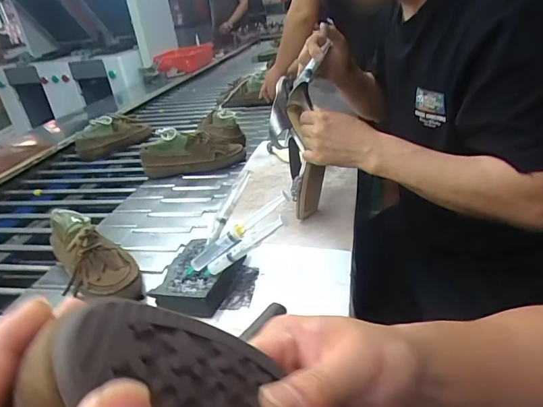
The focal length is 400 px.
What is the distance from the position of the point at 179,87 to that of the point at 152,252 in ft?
5.379

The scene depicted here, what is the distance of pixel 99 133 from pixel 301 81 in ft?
2.798

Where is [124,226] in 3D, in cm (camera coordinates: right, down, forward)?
(-30.9, 4.8, 86.6)

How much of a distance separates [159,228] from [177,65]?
1.801 meters

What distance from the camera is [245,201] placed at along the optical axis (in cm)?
76.5

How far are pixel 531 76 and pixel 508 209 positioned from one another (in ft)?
0.553

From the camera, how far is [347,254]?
1.941 feet

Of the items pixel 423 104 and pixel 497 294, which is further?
pixel 497 294

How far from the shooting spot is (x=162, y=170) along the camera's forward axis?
103.9 centimetres

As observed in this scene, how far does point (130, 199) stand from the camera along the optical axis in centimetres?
99.5

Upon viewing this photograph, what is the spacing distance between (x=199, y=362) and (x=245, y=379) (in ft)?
0.100

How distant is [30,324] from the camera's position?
0.137m

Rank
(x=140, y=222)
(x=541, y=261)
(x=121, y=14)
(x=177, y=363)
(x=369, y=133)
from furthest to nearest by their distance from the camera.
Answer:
(x=121, y=14)
(x=140, y=222)
(x=541, y=261)
(x=369, y=133)
(x=177, y=363)

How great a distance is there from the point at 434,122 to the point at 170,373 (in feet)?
2.010

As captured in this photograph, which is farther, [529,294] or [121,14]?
[121,14]

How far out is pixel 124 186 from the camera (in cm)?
108.0

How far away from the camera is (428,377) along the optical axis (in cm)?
25.5

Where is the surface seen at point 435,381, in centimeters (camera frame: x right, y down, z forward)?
(10.8, 11.7, 25.9)

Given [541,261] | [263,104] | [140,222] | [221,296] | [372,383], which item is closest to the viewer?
[372,383]

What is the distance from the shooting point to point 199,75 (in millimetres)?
2468

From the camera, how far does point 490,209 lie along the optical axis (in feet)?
1.704

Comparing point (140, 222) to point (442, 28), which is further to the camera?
point (140, 222)

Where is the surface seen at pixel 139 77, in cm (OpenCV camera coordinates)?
(-75.2, -71.8, 233.9)
